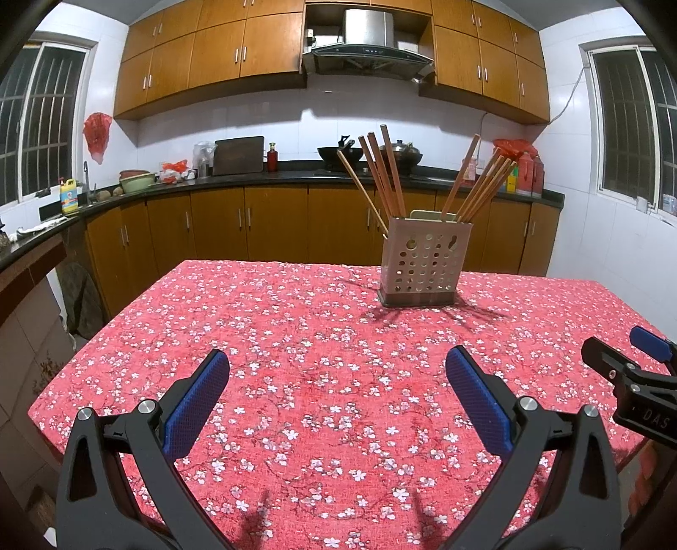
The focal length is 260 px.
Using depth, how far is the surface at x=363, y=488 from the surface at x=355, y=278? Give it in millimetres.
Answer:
roughly 381 millimetres
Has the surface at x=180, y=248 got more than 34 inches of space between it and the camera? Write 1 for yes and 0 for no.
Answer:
1
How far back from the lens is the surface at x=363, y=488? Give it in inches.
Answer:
roughly 5.9 inches
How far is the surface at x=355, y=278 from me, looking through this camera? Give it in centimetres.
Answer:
roughly 49.8 centimetres
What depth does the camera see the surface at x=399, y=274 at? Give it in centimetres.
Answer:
roughly 38.9 centimetres
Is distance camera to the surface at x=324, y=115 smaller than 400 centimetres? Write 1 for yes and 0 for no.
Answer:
1
